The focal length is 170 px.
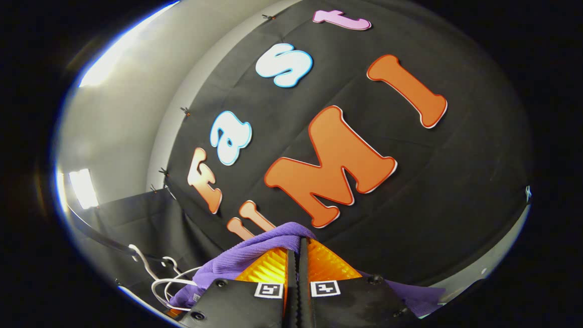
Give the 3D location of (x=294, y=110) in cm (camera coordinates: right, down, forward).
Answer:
(1.0, -20.5, 51.6)

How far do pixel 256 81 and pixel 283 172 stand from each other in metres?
0.45

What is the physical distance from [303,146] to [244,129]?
0.28 meters

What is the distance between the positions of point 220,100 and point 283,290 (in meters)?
0.86

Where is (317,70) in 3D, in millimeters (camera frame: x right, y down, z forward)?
(87, -370, 465)

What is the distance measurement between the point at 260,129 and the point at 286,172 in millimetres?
211

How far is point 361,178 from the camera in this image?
1.477ft

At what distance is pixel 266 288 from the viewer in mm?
59

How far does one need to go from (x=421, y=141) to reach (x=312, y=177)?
37.6 cm

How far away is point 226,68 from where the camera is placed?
0.69m

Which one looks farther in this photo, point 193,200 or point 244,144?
point 193,200

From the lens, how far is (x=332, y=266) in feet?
0.28

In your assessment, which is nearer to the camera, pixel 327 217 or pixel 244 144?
pixel 327 217

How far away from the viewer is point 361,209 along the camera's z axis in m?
0.46

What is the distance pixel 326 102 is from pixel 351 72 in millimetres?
152

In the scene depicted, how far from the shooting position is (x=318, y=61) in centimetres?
45.6

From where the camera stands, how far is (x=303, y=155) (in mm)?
516

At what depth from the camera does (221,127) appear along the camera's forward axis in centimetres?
69.8

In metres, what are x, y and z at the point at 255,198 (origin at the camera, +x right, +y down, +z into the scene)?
(-0.144, 0.155, 0.617)

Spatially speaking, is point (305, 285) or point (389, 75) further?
point (389, 75)

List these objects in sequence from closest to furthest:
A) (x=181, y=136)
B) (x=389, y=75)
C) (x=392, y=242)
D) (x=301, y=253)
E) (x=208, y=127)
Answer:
(x=301, y=253)
(x=389, y=75)
(x=392, y=242)
(x=208, y=127)
(x=181, y=136)

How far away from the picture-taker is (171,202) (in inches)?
37.68

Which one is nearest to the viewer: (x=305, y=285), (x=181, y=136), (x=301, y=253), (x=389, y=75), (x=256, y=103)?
(x=305, y=285)
